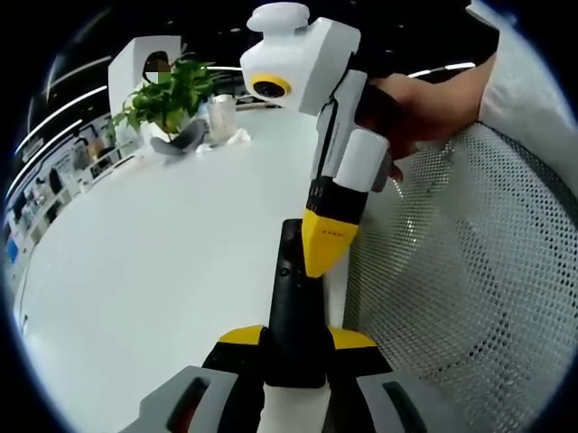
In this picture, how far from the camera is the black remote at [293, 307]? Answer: roughly 4.6 inches
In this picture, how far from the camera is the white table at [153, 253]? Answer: roughly 6.8 inches
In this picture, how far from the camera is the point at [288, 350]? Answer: roughly 3.7 inches
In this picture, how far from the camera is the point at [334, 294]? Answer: roughly 5.6 inches
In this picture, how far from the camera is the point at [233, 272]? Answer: roughly 6.3 inches
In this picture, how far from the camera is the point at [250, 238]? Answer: roughly 7.5 inches
